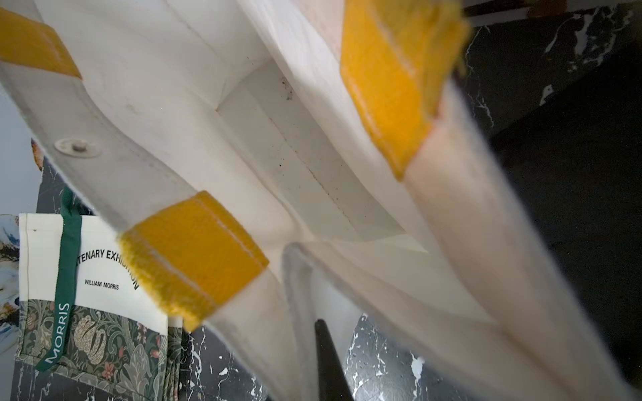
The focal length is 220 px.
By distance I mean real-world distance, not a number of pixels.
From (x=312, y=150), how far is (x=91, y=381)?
1.598 feet

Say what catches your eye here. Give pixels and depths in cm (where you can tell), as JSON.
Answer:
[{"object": "cream tote", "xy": [101, 277], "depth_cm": 37.5}, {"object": "bag", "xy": [243, 121]}]

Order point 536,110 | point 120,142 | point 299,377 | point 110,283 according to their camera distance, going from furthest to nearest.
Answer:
point 110,283
point 536,110
point 120,142
point 299,377

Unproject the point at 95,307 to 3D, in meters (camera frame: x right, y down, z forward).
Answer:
(-0.361, 0.162, 0.374)

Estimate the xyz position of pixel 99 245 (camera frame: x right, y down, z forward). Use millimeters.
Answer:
(-361, 67, 382)

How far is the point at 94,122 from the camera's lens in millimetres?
102

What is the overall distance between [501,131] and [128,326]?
1.815 feet

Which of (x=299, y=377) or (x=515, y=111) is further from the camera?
(x=515, y=111)

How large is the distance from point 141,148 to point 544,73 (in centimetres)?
36.4

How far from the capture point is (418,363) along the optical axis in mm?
241

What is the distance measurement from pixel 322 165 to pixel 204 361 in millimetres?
300

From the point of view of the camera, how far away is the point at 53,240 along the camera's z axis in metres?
0.398

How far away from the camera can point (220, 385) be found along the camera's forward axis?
0.995 feet

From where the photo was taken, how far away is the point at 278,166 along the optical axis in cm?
29.7

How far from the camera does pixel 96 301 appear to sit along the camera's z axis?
0.374m

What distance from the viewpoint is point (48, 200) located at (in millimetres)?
447

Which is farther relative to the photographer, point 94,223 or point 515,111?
point 94,223

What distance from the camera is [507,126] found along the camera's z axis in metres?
0.238
